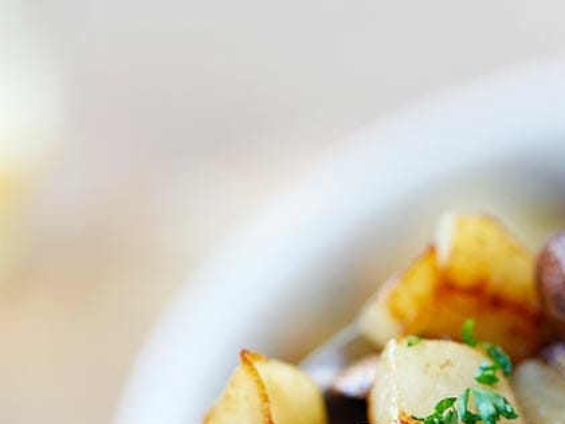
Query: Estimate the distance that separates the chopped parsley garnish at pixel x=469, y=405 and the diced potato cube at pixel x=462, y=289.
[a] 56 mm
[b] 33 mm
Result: [b] 33 mm
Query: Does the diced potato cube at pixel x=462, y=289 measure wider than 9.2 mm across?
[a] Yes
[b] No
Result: [a] Yes
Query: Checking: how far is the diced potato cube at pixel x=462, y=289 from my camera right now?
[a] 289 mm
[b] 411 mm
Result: [a] 289 mm
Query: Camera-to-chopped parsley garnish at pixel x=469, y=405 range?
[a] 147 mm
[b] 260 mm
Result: [b] 260 mm
